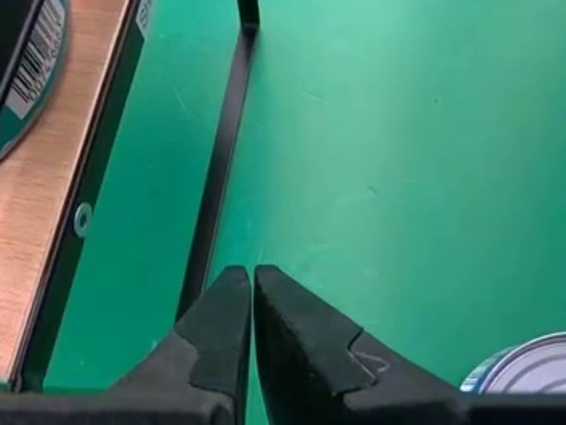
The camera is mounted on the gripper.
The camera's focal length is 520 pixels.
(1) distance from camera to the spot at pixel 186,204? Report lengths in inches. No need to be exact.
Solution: 10
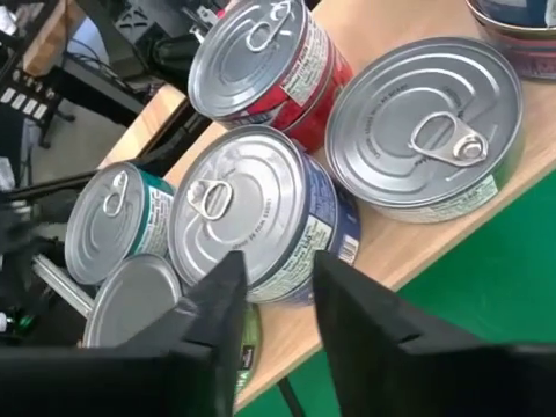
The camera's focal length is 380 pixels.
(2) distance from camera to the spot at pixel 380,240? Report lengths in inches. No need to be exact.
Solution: 8
